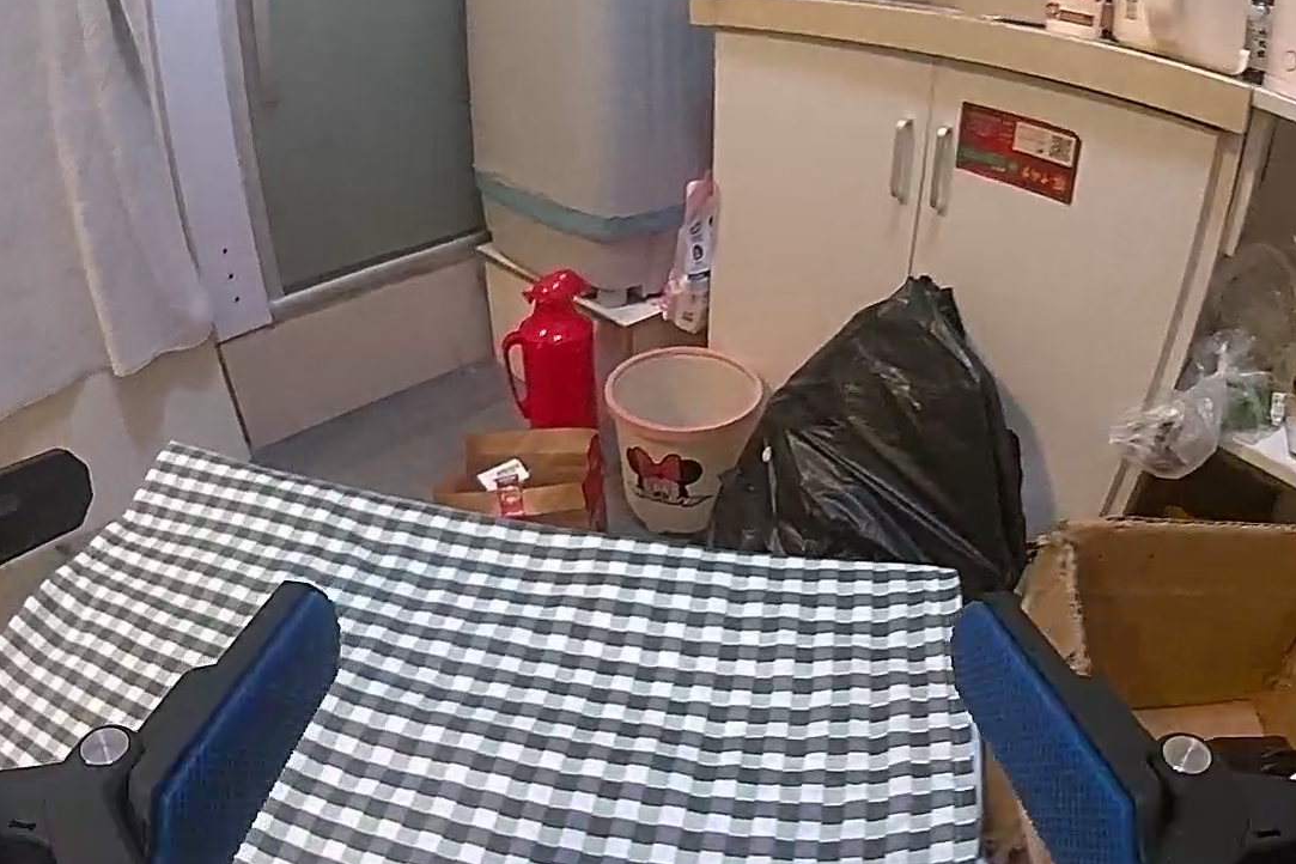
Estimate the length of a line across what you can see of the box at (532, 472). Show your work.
Physical span ≈ 18.4 cm
Edges: (463, 465), (603, 481)
Span in pixels = √((603 - 463)² + (481 - 465)²) = 141 px
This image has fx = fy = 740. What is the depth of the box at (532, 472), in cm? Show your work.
Distance from the camera = focal length × physical span / span in pixels = 740 × 18.4 / 141 = 96.6 cm
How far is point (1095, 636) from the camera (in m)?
0.32
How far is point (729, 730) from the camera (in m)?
0.33
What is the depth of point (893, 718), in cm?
31.6
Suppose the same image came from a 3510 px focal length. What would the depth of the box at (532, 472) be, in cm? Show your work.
Distance from the camera = focal length × physical span / span in pixels = 3510 × 18.4 / 141 = 458.0 cm
